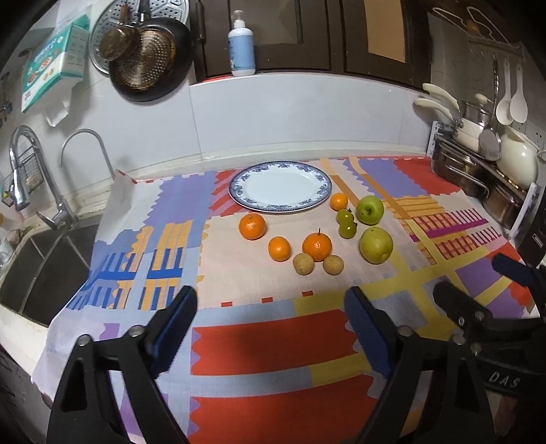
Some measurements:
<question>What's the z-distance of the spot at column 181, row 129 from the camera?</question>
<answer>Looking through the camera, the spot at column 181, row 129 is about 0.452 metres away.</answer>
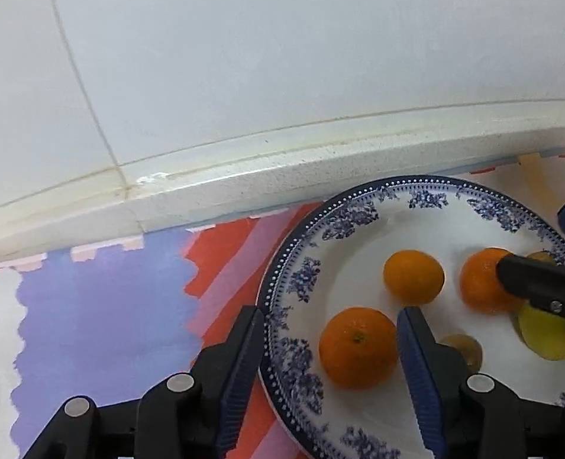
<question>What's the z-distance of the spot at column 145, row 216 from the camera?</question>
<answer>Looking through the camera, the spot at column 145, row 216 is about 0.247 metres away.</answer>
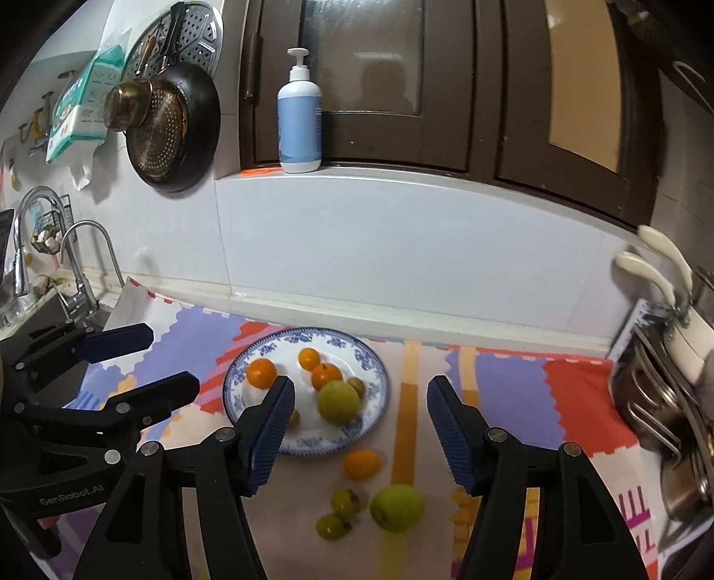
<question>What's the z-distance of the spot at column 204, row 262 from the camera?</question>
<answer>Looking through the camera, the spot at column 204, row 262 is about 0.435 metres away.</answer>
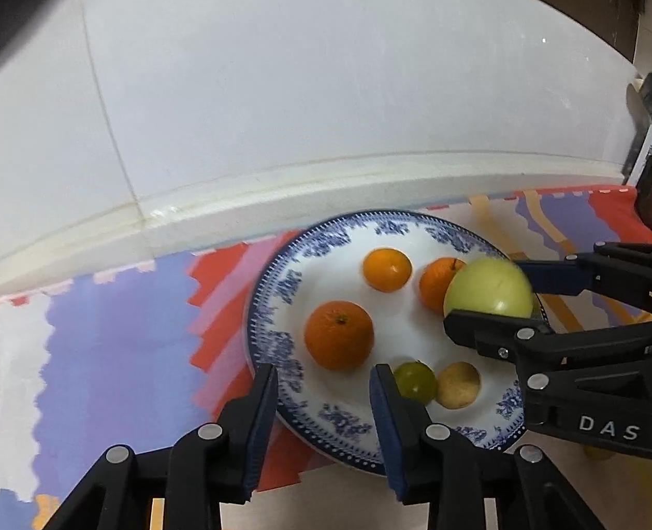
<question>What's the z-distance of the spot at column 347, row 76 from the camera?</question>
<answer>Looking through the camera, the spot at column 347, row 76 is about 0.211 metres away.</answer>
